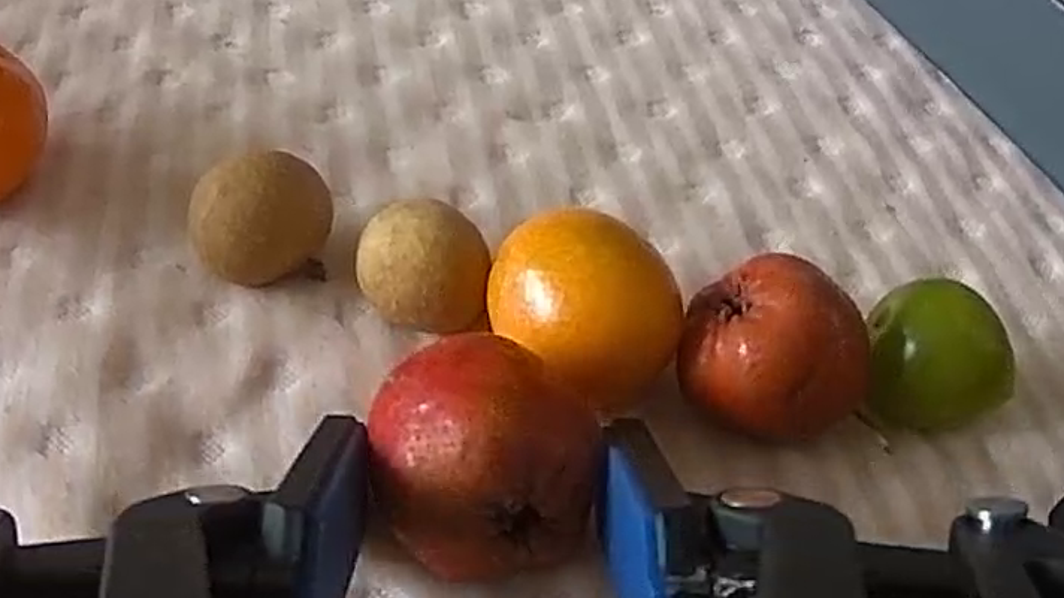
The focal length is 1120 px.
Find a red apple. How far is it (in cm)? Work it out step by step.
Pixel: (483, 452)
Endpoints: (478, 332), (494, 578)
Span in the image = sqrt((494 - 478)**2 + (578 - 332)**2) = 247 px
Physical span ~ 3.4 cm
Depth = focal length * physical span / span in the image = 1120 * 3.4 / 247 = 15.4 cm
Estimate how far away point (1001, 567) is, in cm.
8.7
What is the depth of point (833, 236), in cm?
22.9
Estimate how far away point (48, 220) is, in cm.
21.0
